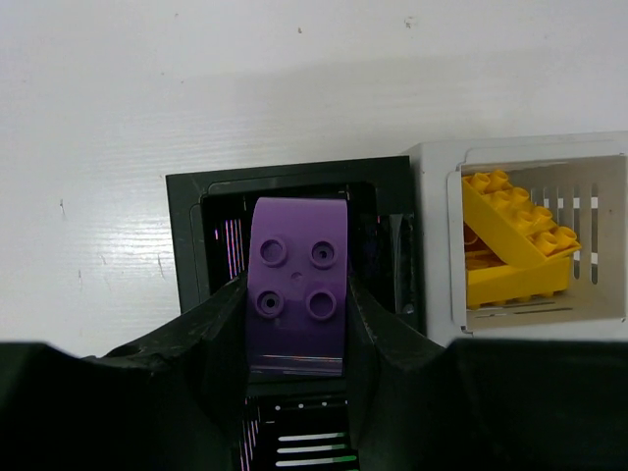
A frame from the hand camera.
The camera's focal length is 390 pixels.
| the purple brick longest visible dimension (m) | 0.06 |
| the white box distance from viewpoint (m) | 0.17 |
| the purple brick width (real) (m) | 0.03 |
